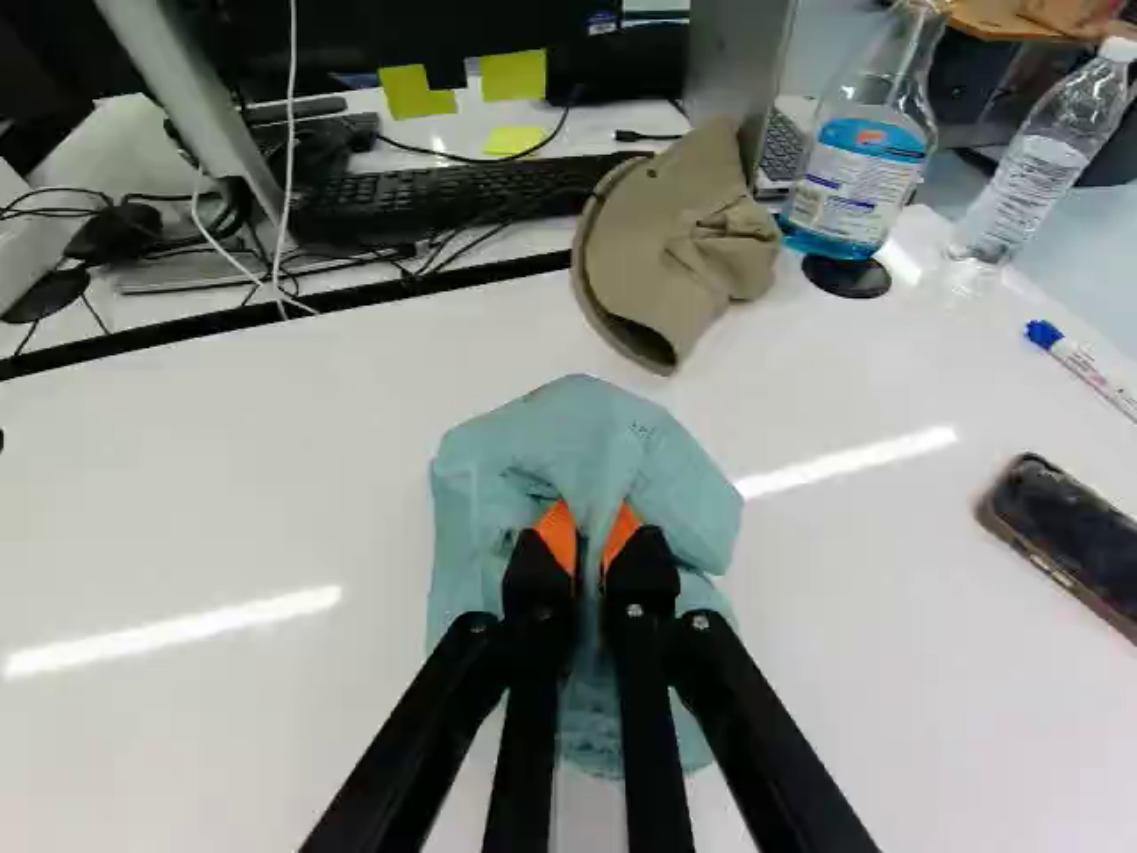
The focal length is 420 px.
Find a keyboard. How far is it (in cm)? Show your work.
Pixel: (377, 208)
Opposite edges: (291, 215), (590, 190)
Apparent size = √((590 - 291)² + (215 - 190)²) = 300 px
Physical size ≈ 31.7 cm
Depth = focal length × physical size / apparent size = 420 × 31.7 / 300 = 44.4 cm
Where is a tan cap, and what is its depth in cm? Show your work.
Pixel: (677, 240)
Opposite edges: (578, 299), (766, 211)
Apparent size = √((766 - 578)² + (299 - 211)²) = 208 px
Physical size ≈ 21.8 cm
Depth = focal length × physical size / apparent size = 420 × 21.8 / 208 = 44.0 cm
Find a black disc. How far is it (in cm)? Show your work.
Pixel: (855, 279)
Opposite edges: (804, 274), (889, 281)
Apparent size = √((889 - 804)² + (281 - 274)²) = 85 px
Physical size ≈ 8.7 cm
Depth = focal length × physical size / apparent size = 420 × 8.7 / 85 = 43.0 cm
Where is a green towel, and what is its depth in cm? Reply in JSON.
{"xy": [500, 478], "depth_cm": 18.0}
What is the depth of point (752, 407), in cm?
34.3
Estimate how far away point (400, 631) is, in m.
0.25
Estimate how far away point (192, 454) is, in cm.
31.6
